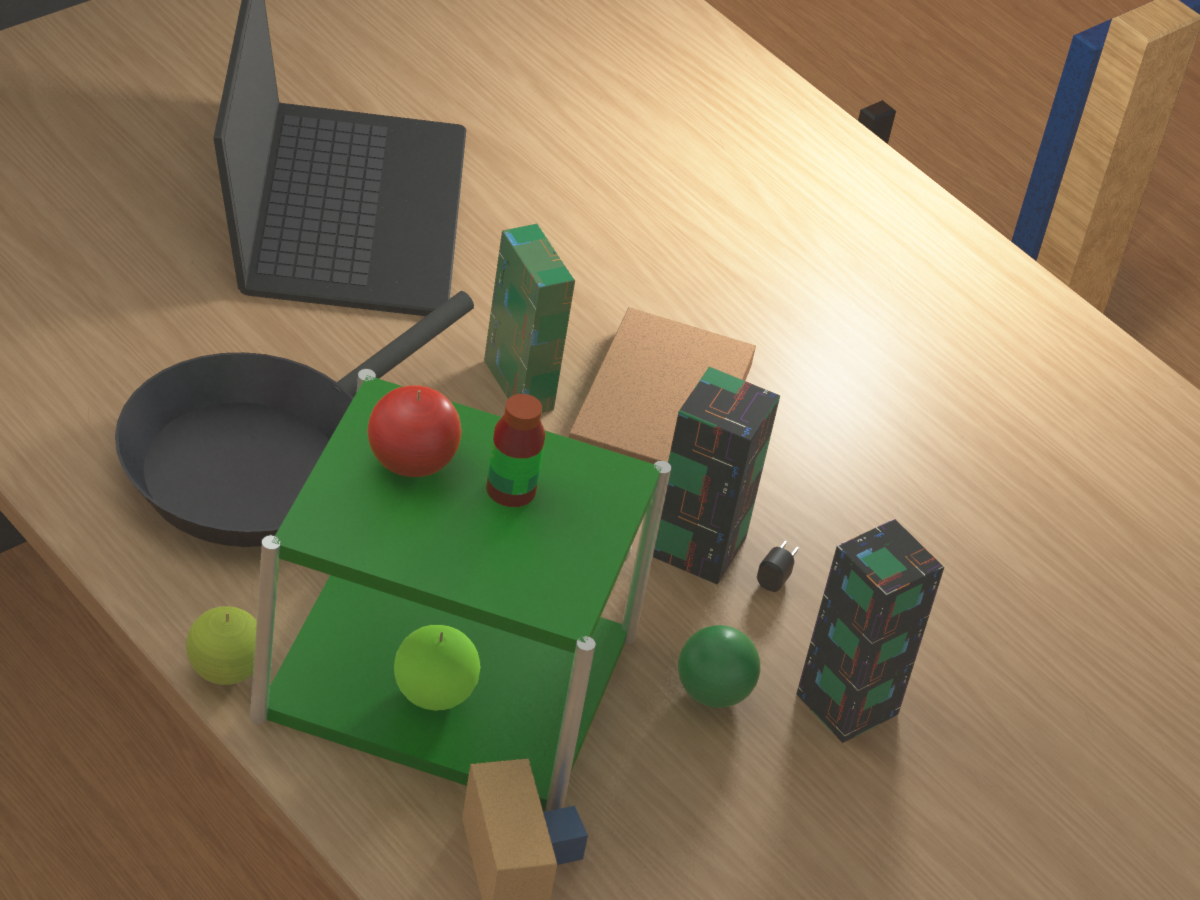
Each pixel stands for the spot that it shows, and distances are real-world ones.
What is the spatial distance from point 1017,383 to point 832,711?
53.9cm

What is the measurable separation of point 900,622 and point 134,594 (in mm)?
685

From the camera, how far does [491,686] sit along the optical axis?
8.178 ft

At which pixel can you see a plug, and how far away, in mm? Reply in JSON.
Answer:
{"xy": [776, 568], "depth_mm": 2618}

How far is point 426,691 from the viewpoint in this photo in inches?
95.38

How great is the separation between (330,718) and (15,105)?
0.916 metres

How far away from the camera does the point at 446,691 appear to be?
2.424 metres

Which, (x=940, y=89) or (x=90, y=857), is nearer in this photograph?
(x=90, y=857)

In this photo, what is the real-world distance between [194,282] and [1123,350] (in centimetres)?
96.8

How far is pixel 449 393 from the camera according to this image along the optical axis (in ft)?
9.121

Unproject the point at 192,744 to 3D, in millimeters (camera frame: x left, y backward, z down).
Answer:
(502, -3480, 363)

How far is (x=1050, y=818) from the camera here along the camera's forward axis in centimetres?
248.9

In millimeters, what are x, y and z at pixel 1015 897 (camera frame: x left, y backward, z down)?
(-356, -2420, 384)

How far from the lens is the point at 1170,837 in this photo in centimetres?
249.2

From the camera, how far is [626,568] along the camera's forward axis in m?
2.640

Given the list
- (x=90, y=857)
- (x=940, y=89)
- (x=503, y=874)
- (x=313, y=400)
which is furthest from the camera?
(x=940, y=89)

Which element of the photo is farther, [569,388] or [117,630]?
[569,388]

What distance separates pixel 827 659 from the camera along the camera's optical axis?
249.2 cm
